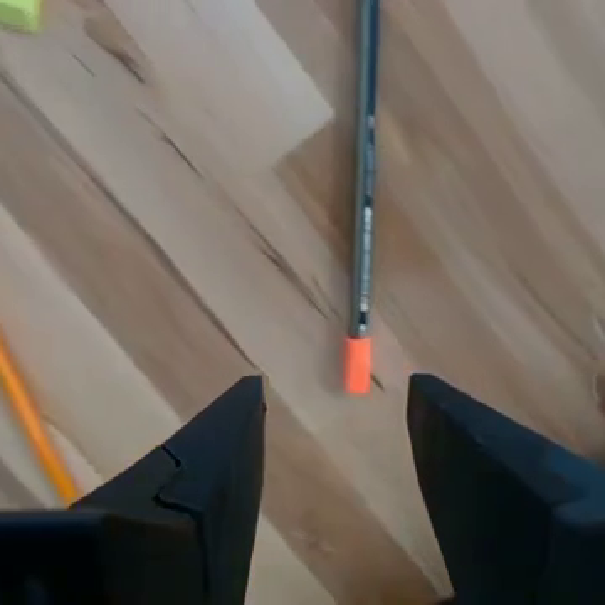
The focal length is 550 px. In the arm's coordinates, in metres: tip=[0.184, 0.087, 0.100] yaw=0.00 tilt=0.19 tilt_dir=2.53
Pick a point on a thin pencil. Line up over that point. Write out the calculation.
Thin pencil: pixel (358, 338)
Going straight down, the gripper lands at: (365, 282)
Gap right in the picture ≈ -0.001 m
Gap up in the picture ≈ -0.024 m
Picture right, in the arm's axes = (cos(yaw), sin(yaw)) = (cos(0.00), sin(0.00)) = (1.000, 0.000)
Picture up, in the arm's axes = (-sin(yaw), cos(yaw)) = (0.000, 1.000)
Move = gap right × picture right + gap up × picture up = -0.001 × (1.000, 0.000) + (-0.024) × (0.000, 1.000) = (-0.001, -0.024) m
Target = tip + move = (0.184, 0.087) + (-0.001, -0.024) = (0.183, 0.063) m
Length of the move = √((-0.001)² + (-0.024)²) = 0.024 m
Already lined up (within 0.02 m)? 0.024 ≥ 0.02, so no
